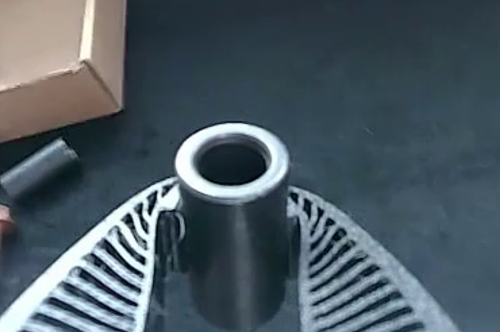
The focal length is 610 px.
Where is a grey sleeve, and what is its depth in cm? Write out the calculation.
Location: (229, 223)
Edges: (184, 227), (289, 225)
Size in the image = √((289 − 184)² + (227 − 225)²) = 105 px
Actual size ≈ 1.9 cm
Depth = focal length × actual size / size in the image = 610 × 1.9 / 105 = 11.0 cm
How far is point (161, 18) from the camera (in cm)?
36.3
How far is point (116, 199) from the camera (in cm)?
28.3
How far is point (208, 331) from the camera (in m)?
0.233
